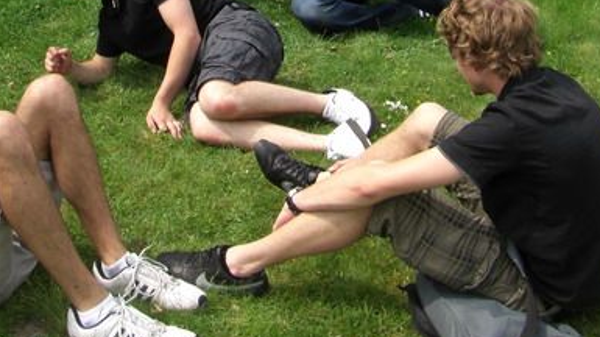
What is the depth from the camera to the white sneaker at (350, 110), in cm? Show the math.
Edge pixels: (325, 105), (378, 124)
Real span across the view ≈ 19.8 cm
Span in the image = √((378 − 325)² + (124 − 105)²) = 56 px
Focal length ≈ 1090 px
Depth = focal length × real span / span in the image = 1090 × 19.8 / 56 = 385.4 cm
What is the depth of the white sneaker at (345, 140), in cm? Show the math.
Edge pixels: (326, 142), (369, 142)
Real span across the view ≈ 14.4 cm
Span in the image = 369 − 326 = 43 px
Depth = focal length × real span / span in the image = 1090 × 14.4 / 43 = 365.0 cm
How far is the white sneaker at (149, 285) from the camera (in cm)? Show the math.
Edge pixels: (96, 262), (193, 310)
Real span across the view ≈ 27.3 cm
Span in the image = √((193 − 96)² + (310 − 262)²) = 108 px
Depth = focal length × real span / span in the image = 1090 × 27.3 / 108 = 275.5 cm
